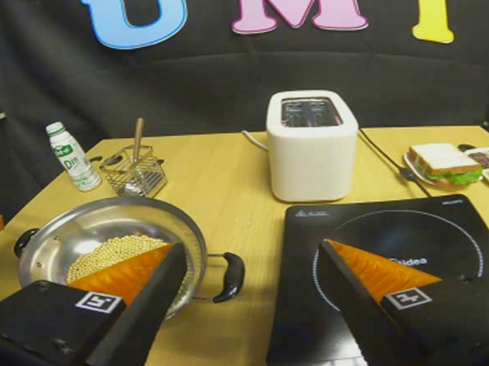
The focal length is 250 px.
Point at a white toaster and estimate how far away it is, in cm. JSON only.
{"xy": [294, 130], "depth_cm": 32.4}
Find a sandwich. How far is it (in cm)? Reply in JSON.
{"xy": [444, 165], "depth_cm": 35.0}
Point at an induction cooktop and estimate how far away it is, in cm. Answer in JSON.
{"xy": [430, 233], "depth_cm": 24.7}
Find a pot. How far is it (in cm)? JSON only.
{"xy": [51, 245], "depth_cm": 26.8}
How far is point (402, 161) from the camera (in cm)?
45.4
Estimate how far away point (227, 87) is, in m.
0.737
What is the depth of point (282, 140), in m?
0.326
